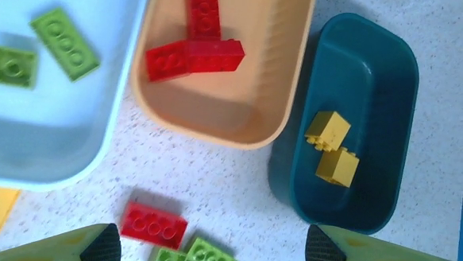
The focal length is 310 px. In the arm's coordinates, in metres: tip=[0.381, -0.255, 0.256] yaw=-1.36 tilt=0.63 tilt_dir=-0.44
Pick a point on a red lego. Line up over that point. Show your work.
Red lego: pixel (144, 223)
Where the gripper would land: (117, 163)
Gap right in the picture ≈ 0.023 m
Gap up in the picture ≈ -0.057 m
Picture right, in the arm's axes = (cos(yaw), sin(yaw)) = (cos(-1.36), sin(-1.36)) = (0.209, -0.978)
Picture up, in the arm's axes = (-sin(yaw), cos(yaw)) = (0.978, 0.209)
Move = gap right * picture right + gap up * picture up = 0.023 * (0.209, -0.978) + (-0.057) * (0.978, 0.209) = (-0.051, -0.034) m
Goal = tip + move = (0.381, -0.255) + (-0.051, -0.034) = (0.330, -0.289) m
Distance to move = sqrt((-0.051)^2 + (-0.034)^2) = 0.061 m
Lined up before the move (within 0.02 m)? 0.061 >= 0.02, so no
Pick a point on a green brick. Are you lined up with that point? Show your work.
Green brick: pixel (54, 27)
Where the gripper would land: (117, 163)
Gap right in the picture ≈ -0.060 m
Gap up in the picture ≈ 0.129 m
Picture right, in the arm's axes = (cos(yaw), sin(yaw)) = (cos(-1.36), sin(-1.36)) = (0.209, -0.978)
Picture up, in the arm's axes = (-sin(yaw), cos(yaw)) = (0.978, 0.209)
Move = gap right * picture right + gap up * picture up = -0.060 * (0.209, -0.978) + 0.129 * (0.978, 0.209) = (0.114, 0.086) m
Goal = tip + move = (0.381, -0.255) + (0.114, 0.086) = (0.495, -0.169) m
Distance to move = sqrt(0.114^2 + 0.086^2) = 0.143 m
Lined up (within 0.02 m)? 0.143 >= 0.02, so no
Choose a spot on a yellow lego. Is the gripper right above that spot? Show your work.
Yellow lego: pixel (328, 130)
Where the gripper would land: (117, 163)
Gap right in the picture ≈ 0.242 m
Gap up in the picture ≈ 0.035 m
Picture right, in the arm's axes = (cos(yaw), sin(yaw)) = (cos(-1.36), sin(-1.36)) = (0.209, -0.978)
Picture up, in the arm's axes = (-sin(yaw), cos(yaw)) = (0.978, 0.209)
Move = gap right * picture right + gap up * picture up = 0.242 * (0.209, -0.978) + 0.035 * (0.978, 0.209) = (0.085, -0.229) m
Goal = tip + move = (0.381, -0.255) + (0.085, -0.229) = (0.466, -0.484) m
Distance to move = sqrt(0.085^2 + (-0.229)^2) = 0.244 m
Lined up (within 0.02 m)? 0.244 >= 0.02, so no
